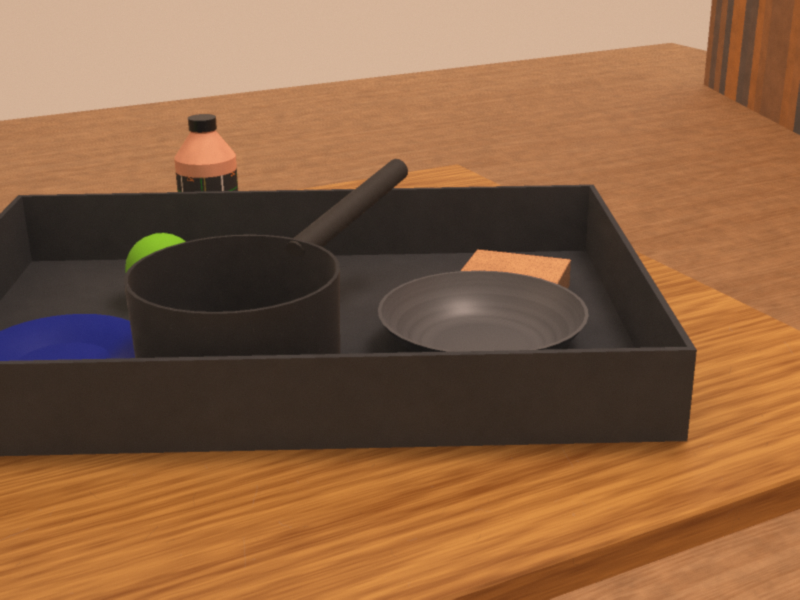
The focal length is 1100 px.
Q1. Who is nearer to the camera, the pot at [248, 286] or the surface at [353, 596]?
A1. The surface at [353, 596]

Q2. Can you tell me which is farther away, the surface at [92, 285] or the surface at [116, 434]?
A2. The surface at [92, 285]

Q3. How far does the camera sit from the bowl at [482, 313]? [cm] No need to be exact.
A3. 101 cm

Q4. Which has more distance from the camera: the surface at [33, 201] or the surface at [778, 207]?
A4. The surface at [778, 207]

Q5. From this vantage point, how far off is the surface at [313, 407]? [cm] No need to be exact.
A5. 80 cm

Q6. How far does the camera sit from the surface at [798, 243]? [cm] No need to be exact.
A6. 357 cm

